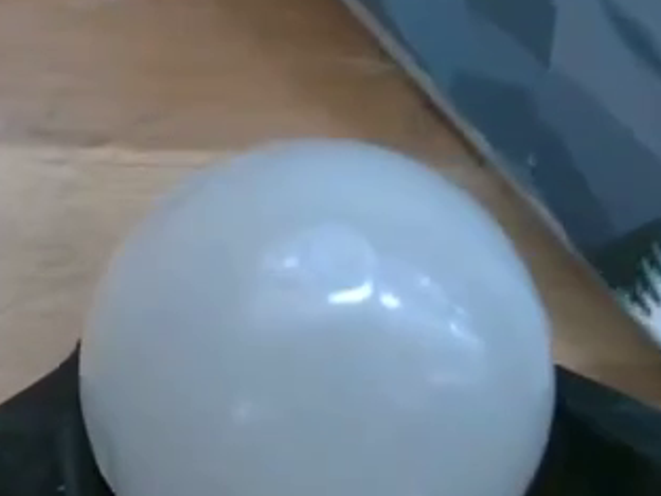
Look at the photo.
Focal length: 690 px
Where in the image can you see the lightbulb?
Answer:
column 316, row 365
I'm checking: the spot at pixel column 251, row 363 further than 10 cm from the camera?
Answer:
No
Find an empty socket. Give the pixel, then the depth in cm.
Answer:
I don't see any empty socket in this image.
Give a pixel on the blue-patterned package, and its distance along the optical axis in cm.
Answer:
column 651, row 79, 11 cm
